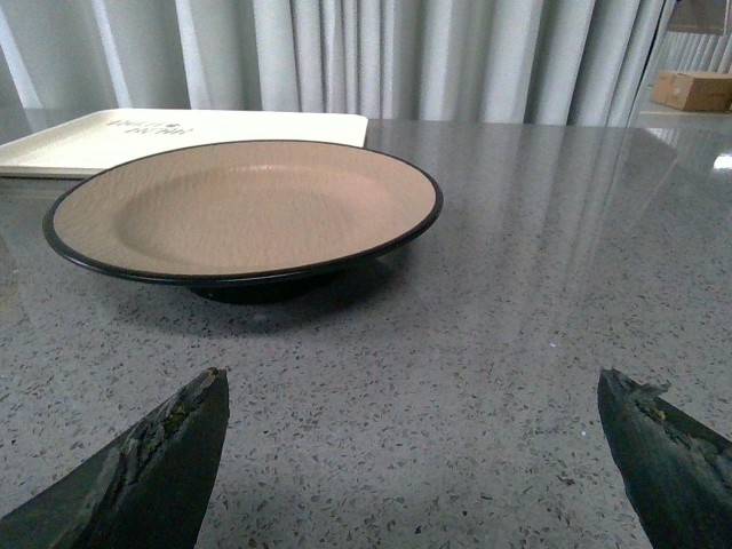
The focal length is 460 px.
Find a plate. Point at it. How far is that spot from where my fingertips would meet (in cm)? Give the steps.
Where the fingertips would meet: at (402, 382), depth ≈ 10.0 cm
Plate: at (247, 207), depth ≈ 32.0 cm
Ahead = object depth - fingertip depth = 32.0 - 10.0 = 22.0 cm
Right of the fingertips ≈ -9.1 cm
Down from the fingertips ≈ -7.3 cm
Distance = sqrt(ahead^2 + right^2 + down^2) = sqrt(22.0^2 + (-9.1)^2 + (-7.3)^2) = 24.9 cm
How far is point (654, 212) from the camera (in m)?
0.386
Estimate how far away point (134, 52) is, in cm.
66.7
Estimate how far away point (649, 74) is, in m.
0.648
